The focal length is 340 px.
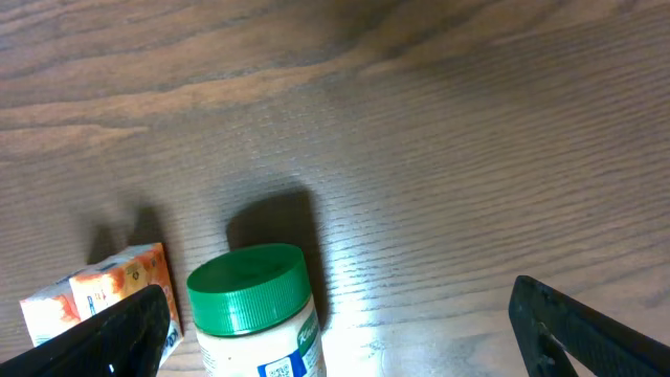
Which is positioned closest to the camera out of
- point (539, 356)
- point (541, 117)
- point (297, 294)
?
point (539, 356)

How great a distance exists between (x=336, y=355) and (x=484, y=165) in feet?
0.52

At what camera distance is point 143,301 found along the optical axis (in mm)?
85

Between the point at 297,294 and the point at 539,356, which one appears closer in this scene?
the point at 539,356

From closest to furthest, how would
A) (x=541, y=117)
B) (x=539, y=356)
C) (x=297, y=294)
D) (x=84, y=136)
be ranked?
1. (x=539, y=356)
2. (x=297, y=294)
3. (x=541, y=117)
4. (x=84, y=136)

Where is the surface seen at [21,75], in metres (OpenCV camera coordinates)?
(-0.198, -0.071, 0.215)

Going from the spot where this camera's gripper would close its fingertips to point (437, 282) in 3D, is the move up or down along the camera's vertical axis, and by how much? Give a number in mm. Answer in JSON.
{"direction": "down", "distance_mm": 27}

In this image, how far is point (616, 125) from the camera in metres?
0.20

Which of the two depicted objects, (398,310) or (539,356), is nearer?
(539,356)

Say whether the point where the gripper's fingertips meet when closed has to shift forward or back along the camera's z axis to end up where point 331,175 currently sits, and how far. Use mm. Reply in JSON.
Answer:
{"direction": "forward", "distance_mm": 117}

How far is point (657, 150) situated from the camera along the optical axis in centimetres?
19.5

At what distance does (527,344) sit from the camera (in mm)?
87

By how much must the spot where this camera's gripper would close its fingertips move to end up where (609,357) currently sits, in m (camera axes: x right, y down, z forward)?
(0.052, -0.003, -0.033)

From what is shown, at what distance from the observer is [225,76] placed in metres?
0.21

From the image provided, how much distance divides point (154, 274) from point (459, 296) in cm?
19.6

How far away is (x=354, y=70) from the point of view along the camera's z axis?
20.0cm

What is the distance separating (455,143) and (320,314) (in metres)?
0.14

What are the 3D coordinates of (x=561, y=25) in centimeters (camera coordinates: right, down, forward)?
(12.8, -9.0, 18.7)

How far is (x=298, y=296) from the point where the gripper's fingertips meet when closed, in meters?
0.09

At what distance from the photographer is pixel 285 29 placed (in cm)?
19.8

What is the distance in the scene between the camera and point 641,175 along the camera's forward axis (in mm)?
199

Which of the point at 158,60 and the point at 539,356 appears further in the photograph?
the point at 158,60

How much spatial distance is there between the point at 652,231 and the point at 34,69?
0.40 m

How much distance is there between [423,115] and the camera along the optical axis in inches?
7.93

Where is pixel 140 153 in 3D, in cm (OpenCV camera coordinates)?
(-12.4, -2.2, 21.8)

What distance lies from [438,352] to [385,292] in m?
0.06

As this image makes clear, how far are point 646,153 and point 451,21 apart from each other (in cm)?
13.8
